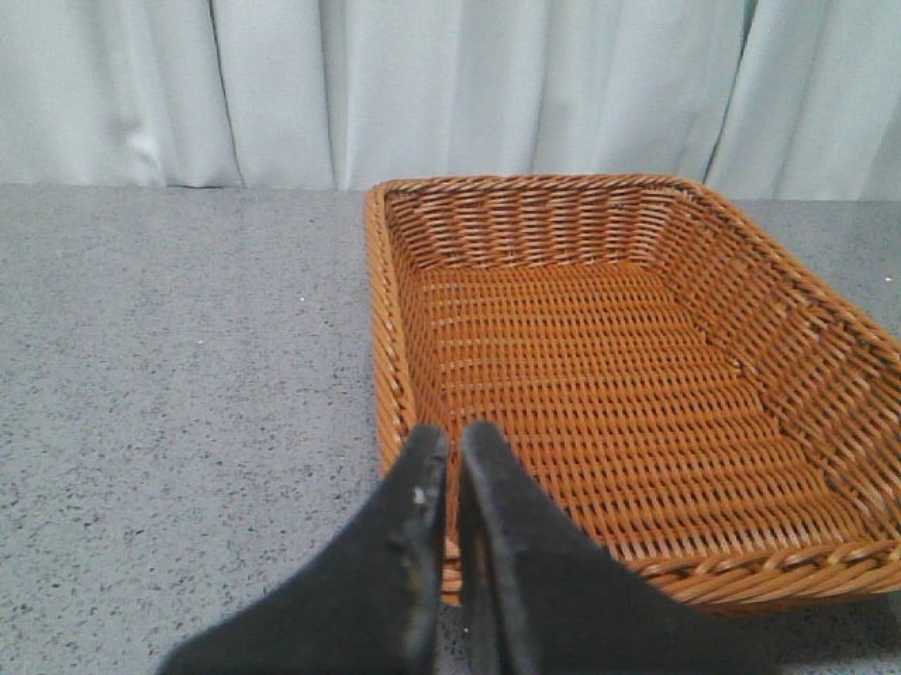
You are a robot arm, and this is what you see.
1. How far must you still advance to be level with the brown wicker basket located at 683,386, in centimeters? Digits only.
24.2
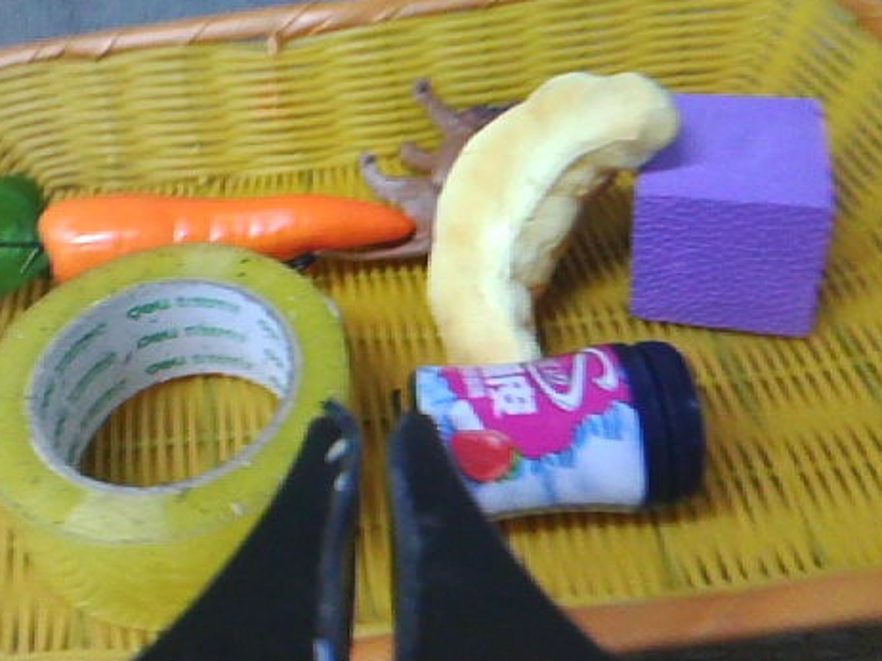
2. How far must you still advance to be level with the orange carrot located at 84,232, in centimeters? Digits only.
23.3
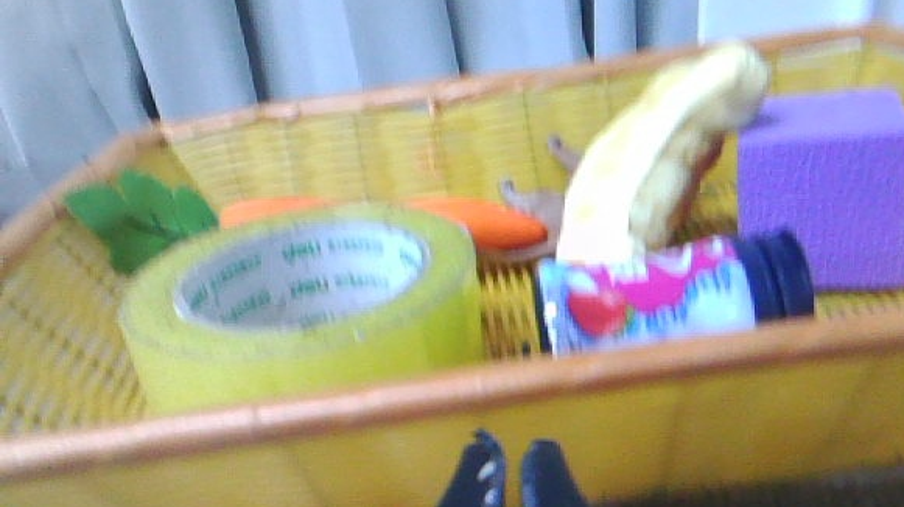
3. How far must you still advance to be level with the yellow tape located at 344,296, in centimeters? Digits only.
18.1
